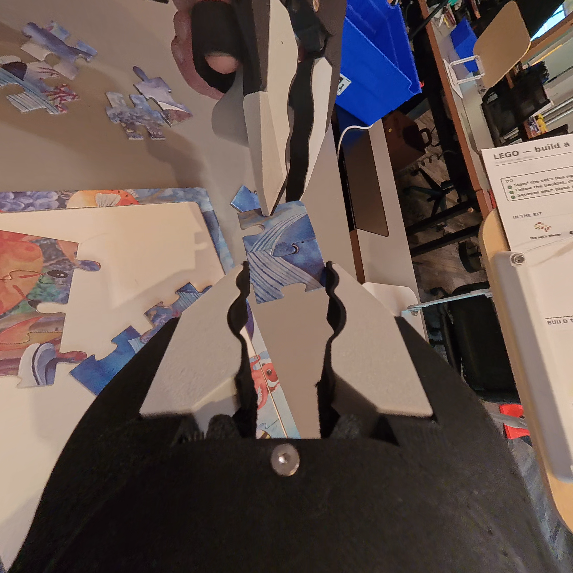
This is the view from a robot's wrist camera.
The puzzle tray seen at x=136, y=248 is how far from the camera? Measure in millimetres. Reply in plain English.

Looks like 215 mm.

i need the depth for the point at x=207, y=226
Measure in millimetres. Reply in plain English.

About 258 mm.

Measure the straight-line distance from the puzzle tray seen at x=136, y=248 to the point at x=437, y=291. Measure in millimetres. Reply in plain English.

Close to 2393 mm.

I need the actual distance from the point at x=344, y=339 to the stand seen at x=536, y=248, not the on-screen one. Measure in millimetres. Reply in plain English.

roughly 308 mm

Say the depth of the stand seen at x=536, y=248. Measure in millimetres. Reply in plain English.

261 mm from the camera.

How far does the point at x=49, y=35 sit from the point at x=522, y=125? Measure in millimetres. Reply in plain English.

~4358 mm

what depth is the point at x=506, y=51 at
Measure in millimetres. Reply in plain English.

1334 mm or so.

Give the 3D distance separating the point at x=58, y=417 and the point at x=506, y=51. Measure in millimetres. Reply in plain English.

It comes to 2225 mm.

